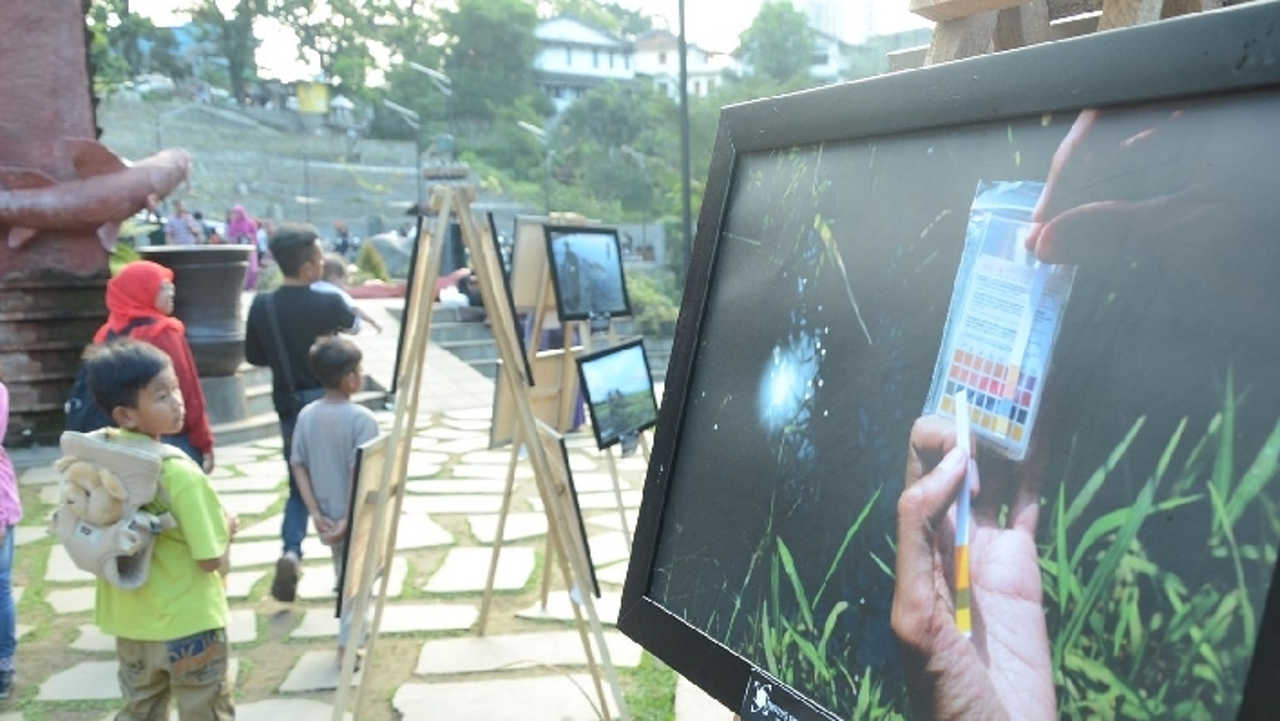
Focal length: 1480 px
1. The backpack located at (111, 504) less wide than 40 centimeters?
yes
